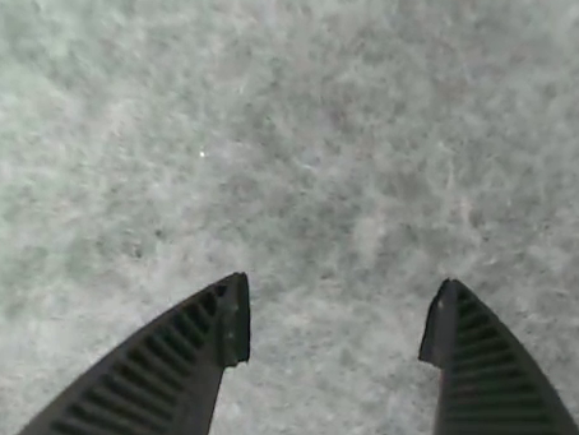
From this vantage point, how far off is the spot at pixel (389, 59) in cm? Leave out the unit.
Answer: 13.1
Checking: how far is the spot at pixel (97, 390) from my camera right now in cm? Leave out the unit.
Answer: 9.0
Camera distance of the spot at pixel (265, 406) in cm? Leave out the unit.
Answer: 14.3
